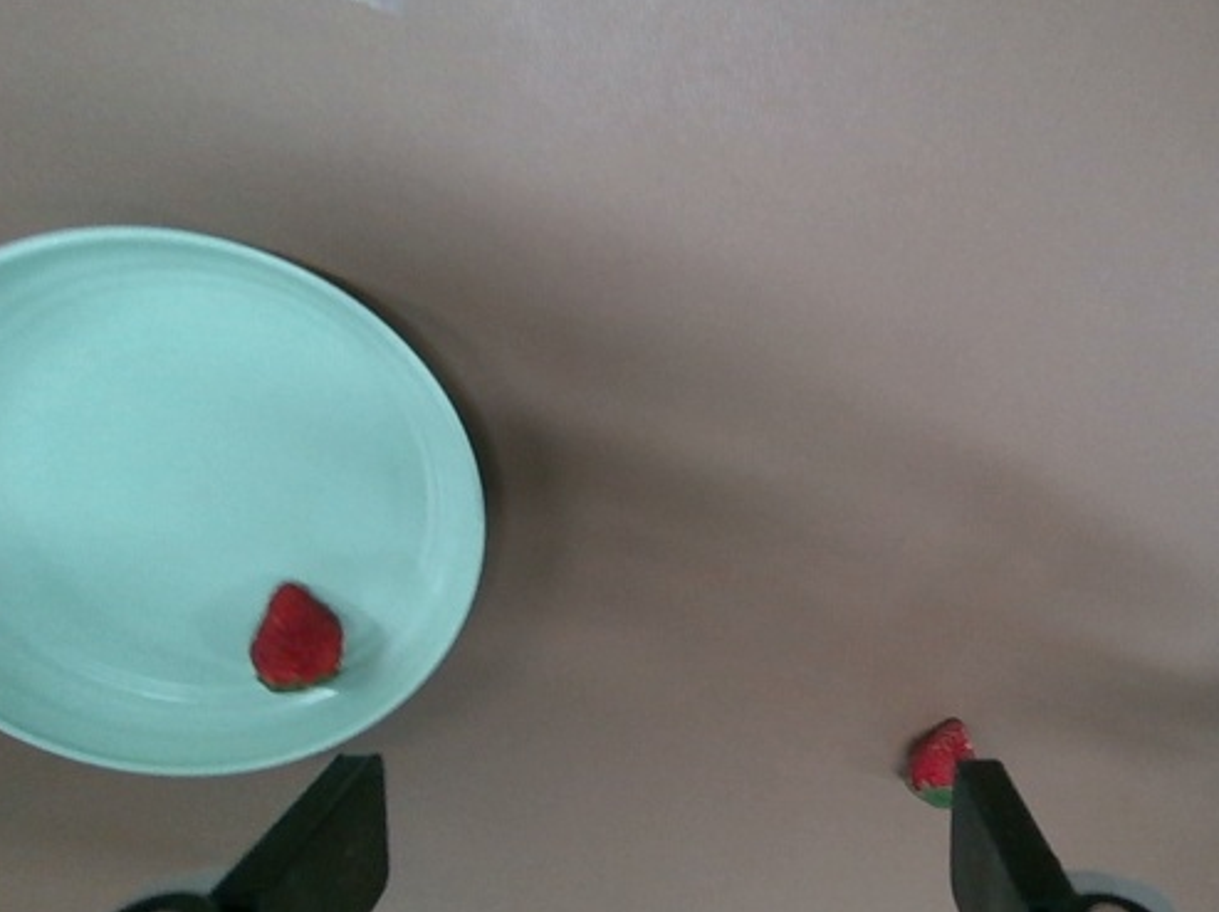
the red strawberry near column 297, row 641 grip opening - 3 centimeters
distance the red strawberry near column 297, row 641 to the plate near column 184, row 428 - 8 centimeters
